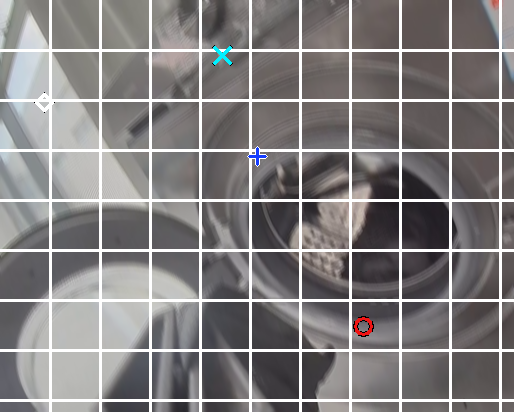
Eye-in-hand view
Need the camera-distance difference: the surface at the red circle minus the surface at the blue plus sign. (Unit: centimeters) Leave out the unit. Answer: 8.2
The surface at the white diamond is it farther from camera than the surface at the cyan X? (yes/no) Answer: Yes.
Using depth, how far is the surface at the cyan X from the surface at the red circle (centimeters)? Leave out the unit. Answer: 43.2
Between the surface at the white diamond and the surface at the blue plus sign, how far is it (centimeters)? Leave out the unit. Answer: 212.4
